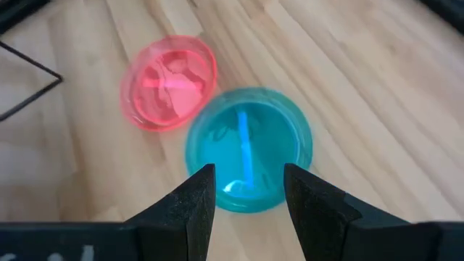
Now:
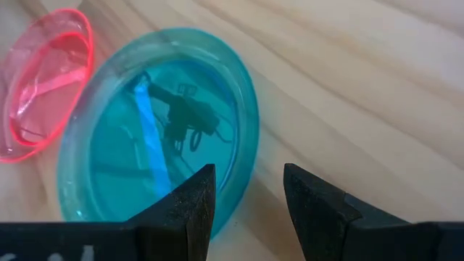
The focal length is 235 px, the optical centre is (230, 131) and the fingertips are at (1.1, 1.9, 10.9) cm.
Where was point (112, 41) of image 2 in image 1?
[228, 81]
